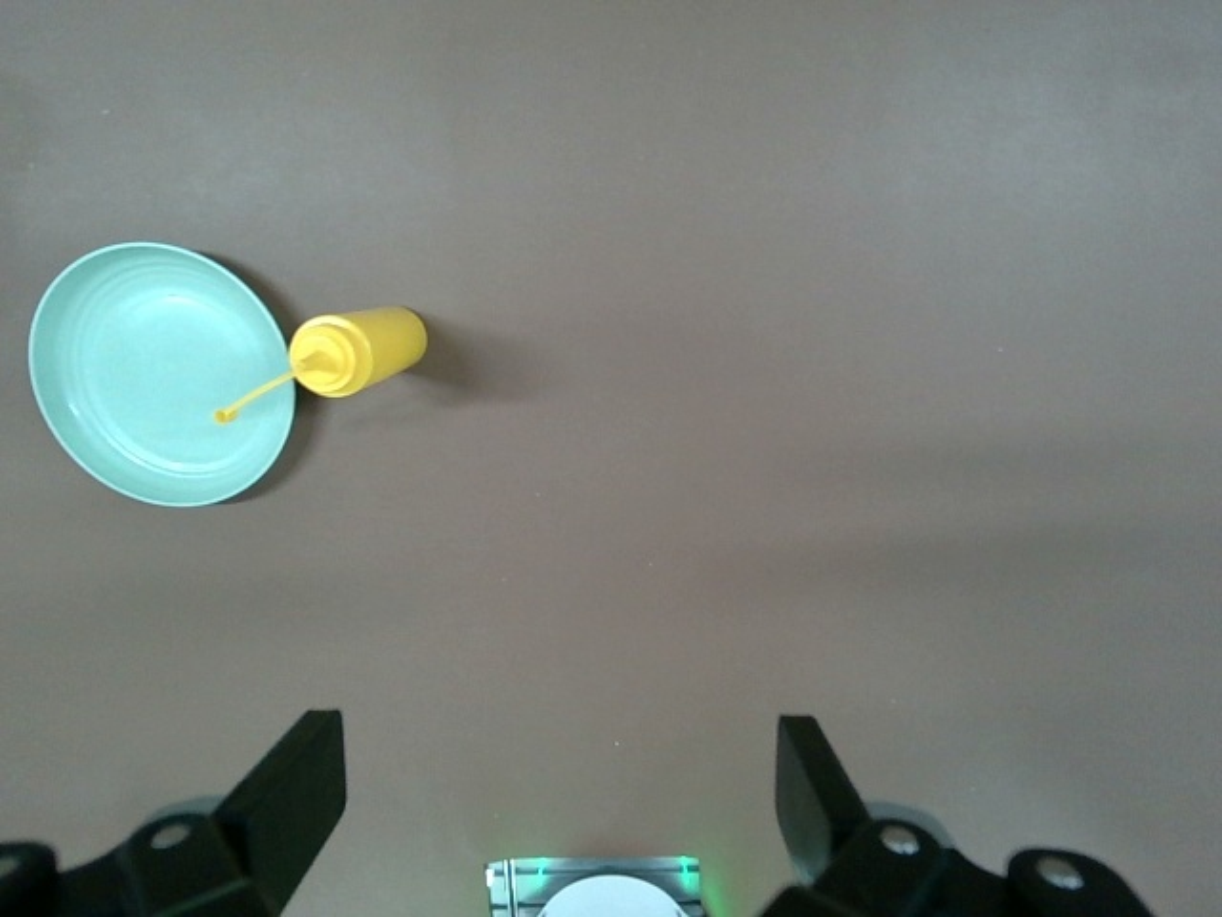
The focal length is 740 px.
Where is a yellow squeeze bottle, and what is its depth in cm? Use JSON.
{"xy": [358, 350], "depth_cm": 42.8}
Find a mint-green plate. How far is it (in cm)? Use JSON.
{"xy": [136, 373], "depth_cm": 56.7}
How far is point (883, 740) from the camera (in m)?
0.640
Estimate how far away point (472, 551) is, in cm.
60.3
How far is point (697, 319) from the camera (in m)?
0.554
